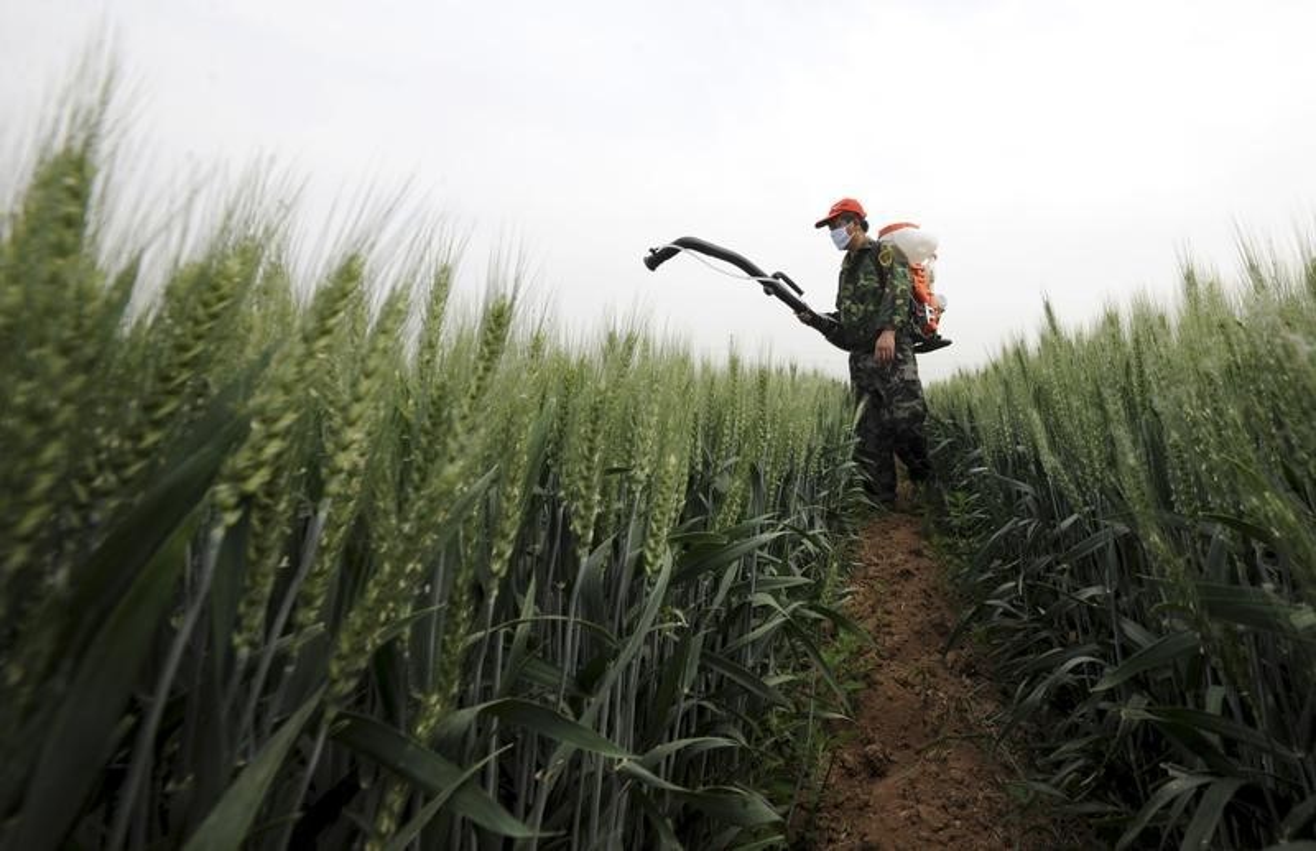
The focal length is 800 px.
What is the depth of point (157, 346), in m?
1.088
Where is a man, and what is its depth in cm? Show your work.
Position in the image: (879, 349)
Opposite edges: (852, 198), (892, 504)
Apparent size = √((892 − 852)² + (504 − 198)²) = 309 px
Real size ≈ 168.8 cm
Depth = focal length × real size / apparent size = 800 × 168.8 / 309 = 437.0 cm
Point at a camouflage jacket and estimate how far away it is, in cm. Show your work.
Position in the image: (871, 297)
Opposite edges: (856, 351), (885, 246)
Apparent size = √((885 − 856)² + (351 − 246)²) = 109 px
Real size ≈ 59.1 cm
Depth = focal length × real size / apparent size = 800 × 59.1 / 109 = 433.8 cm
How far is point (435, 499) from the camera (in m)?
1.129
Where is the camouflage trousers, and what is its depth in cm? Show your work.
Position in the image: (890, 418)
Opposite edges: (894, 499), (897, 343)
Apparent size = √((897 − 894)² + (499 − 343)²) = 156 px
Real size ≈ 87.0 cm
Depth = focal length × real size / apparent size = 800 × 87.0 / 156 = 446.2 cm
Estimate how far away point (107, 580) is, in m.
1.060
